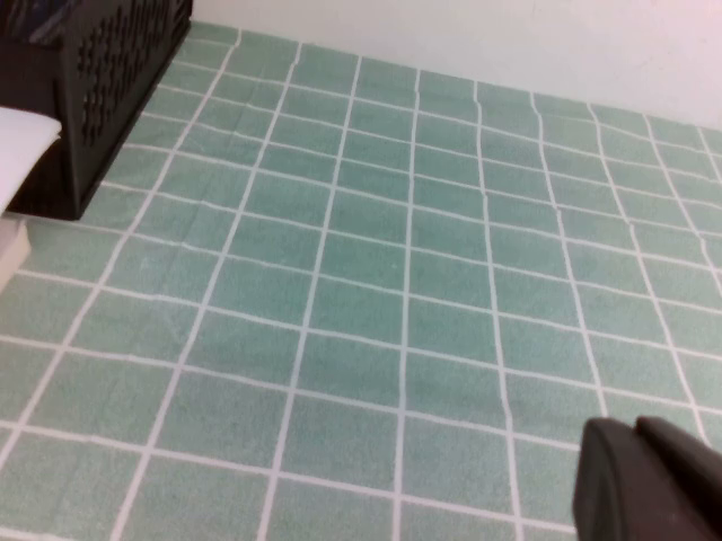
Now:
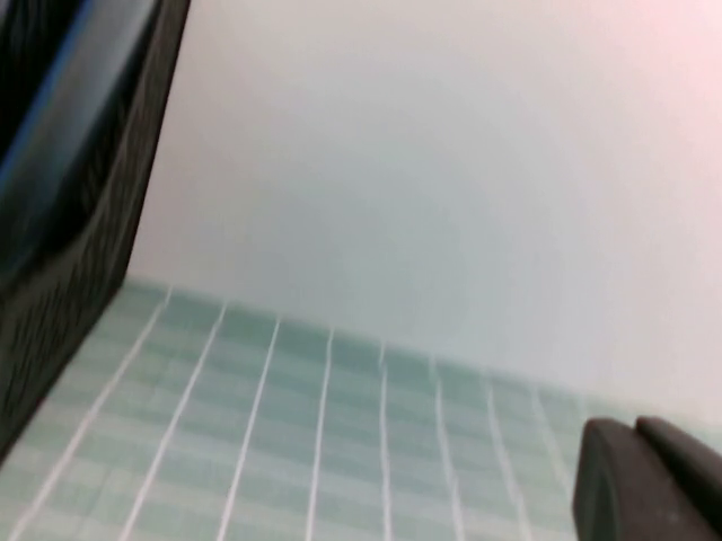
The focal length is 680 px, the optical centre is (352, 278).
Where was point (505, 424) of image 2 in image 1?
[611, 162]
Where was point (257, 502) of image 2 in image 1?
[349, 237]
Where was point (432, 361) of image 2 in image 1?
[530, 99]
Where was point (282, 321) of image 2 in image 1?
[364, 57]
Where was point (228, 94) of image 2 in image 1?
out of view
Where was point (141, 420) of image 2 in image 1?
[225, 161]
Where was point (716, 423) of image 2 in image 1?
out of view
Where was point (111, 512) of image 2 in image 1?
[205, 245]
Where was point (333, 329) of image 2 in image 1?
[419, 69]
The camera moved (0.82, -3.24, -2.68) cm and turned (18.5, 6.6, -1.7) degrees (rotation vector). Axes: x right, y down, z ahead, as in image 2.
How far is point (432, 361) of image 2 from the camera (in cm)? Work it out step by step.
Match in image 1: (530, 99)
Lens distortion: small
Corrected for the turn = (530, 99) rotated by (-18.5, -6.6, 1.7) degrees = (446, 328)
Shift in y = 328 - 361 = -33 px
Pixels from centre = 328 - 278 = 50 px
Depth = (focal length * move down - pixels from centre * move ahead) / shift = (680 * (-3.24) - 50 * (-2.68)) / (-33) = (-2203.2 - (-134)) / (-33) = -2069.2 / (-33) = 62.7 cm
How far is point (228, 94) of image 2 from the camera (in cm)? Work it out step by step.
Match in image 1: out of view, so can't triangulate
Depth ≈ 54.0 cm
